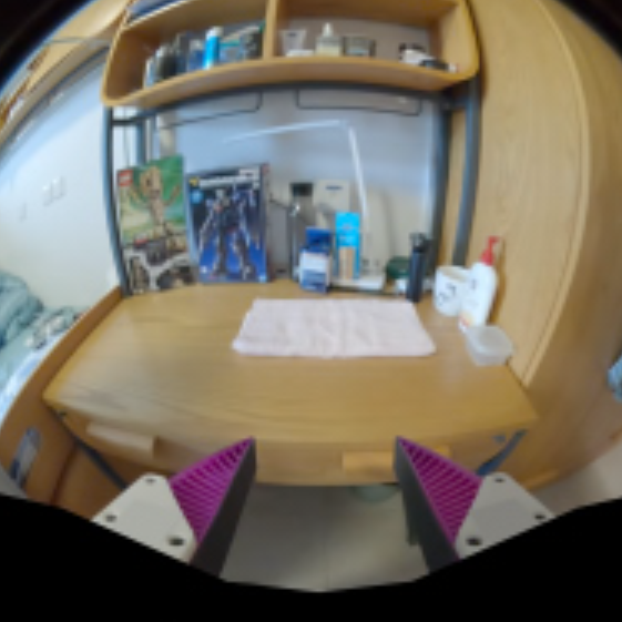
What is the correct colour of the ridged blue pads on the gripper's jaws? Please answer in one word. Purple.
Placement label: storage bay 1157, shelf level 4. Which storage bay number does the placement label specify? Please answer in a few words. Storage bay 1157.
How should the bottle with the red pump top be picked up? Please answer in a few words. Upright, gripping its body, not the pump.
Estimate the distance that separates point (227, 370) and the wooden desk at (181, 384). I need it in cm. 8.2 centimeters
Hey, which is nearer the camera, the wooden desk at (181, 384) or the pale pink towel at (334, 330)? the wooden desk
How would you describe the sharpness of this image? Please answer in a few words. Rather soft and low in resolution.
